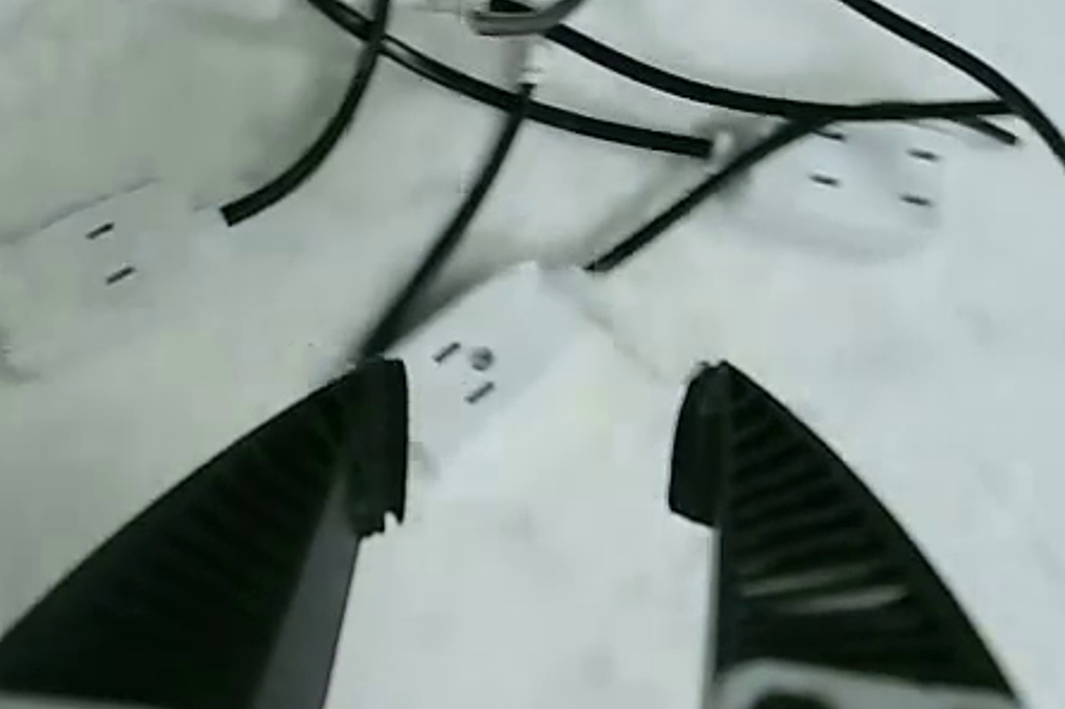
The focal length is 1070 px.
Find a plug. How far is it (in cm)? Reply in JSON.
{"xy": [70, 285], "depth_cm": 26.1}
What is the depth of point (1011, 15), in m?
0.287
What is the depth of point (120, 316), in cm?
26.0
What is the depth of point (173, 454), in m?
0.252
